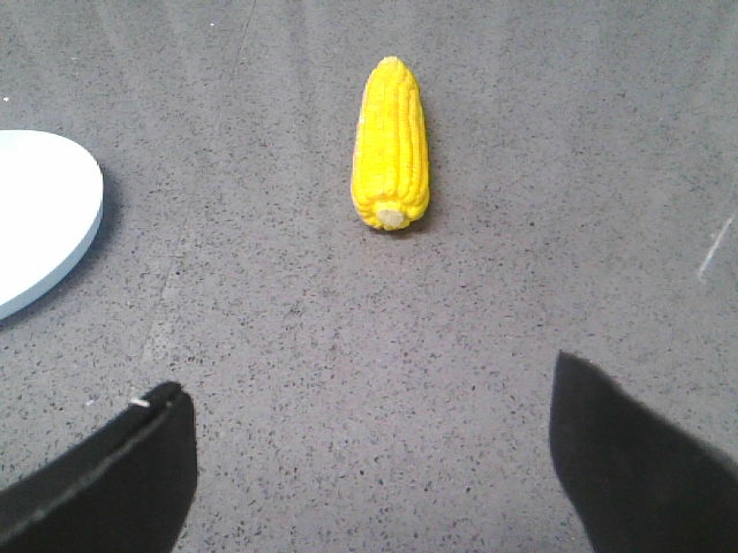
Forward gap along the gripper's axis between gripper tips and the corn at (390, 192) (millimeters)? Roughly is fine. Answer in a sentence.
The approach depth from the fingertips to the corn is about 244 millimetres.

Does reaching the corn mean moving the hand left or right? Answer in a sentence.
To center on the corn, the arm must translate right.

